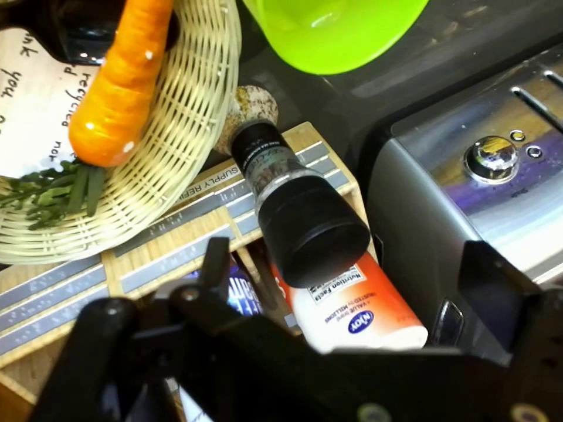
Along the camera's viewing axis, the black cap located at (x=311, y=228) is 238 mm out.
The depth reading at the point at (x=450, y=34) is 370 mm.
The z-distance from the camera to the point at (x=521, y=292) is 129 mm.
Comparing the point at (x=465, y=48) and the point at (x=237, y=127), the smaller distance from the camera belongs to the point at (x=237, y=127).
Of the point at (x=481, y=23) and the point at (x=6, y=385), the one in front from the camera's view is the point at (x=6, y=385).
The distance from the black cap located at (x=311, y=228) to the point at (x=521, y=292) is 122 mm.
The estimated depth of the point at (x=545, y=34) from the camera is 422 mm.
